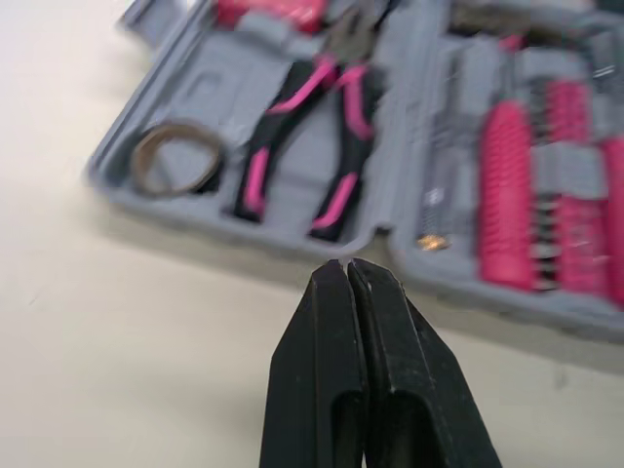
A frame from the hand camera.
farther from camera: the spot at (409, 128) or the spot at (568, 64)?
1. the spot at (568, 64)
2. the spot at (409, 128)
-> 1.
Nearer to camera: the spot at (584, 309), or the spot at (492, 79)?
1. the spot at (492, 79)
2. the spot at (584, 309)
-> 2.
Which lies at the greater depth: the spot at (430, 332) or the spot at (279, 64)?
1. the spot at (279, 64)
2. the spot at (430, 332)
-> 1.
